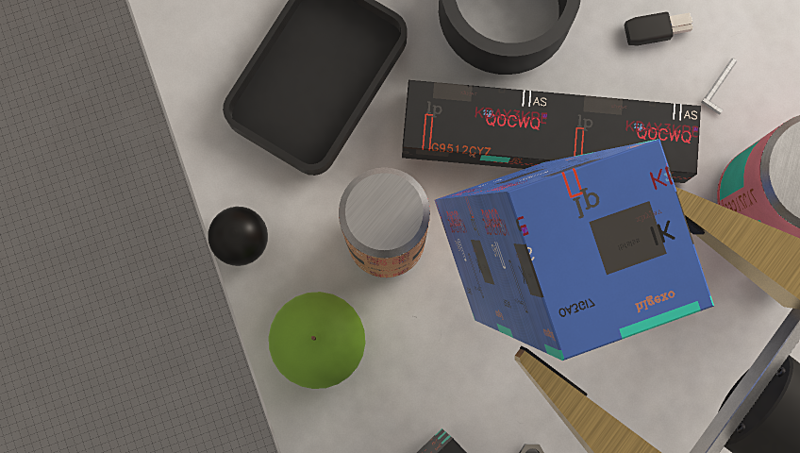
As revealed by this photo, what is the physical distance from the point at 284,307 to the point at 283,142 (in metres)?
0.122

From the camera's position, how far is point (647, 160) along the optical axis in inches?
19.81

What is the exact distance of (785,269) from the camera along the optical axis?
60.1 cm

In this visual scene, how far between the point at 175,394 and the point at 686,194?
120.3cm

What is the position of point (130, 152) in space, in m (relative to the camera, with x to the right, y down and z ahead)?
(-0.380, -0.104, 1.735)

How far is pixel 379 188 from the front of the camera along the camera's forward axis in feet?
2.330

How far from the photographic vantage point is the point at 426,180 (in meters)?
0.847

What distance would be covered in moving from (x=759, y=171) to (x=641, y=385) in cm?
17.4

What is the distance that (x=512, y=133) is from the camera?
2.669 ft

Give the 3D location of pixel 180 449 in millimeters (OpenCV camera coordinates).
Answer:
(-300, 305, 1681)

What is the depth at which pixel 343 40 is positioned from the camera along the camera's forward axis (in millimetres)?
857

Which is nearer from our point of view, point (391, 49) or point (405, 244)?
point (405, 244)

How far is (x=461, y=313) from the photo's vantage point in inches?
32.87

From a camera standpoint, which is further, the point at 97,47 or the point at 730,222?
the point at 97,47

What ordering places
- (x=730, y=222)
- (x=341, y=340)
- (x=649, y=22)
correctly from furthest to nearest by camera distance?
(x=649, y=22)
(x=341, y=340)
(x=730, y=222)

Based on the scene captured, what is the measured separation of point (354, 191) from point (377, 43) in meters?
0.181

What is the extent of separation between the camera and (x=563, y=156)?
0.812 metres
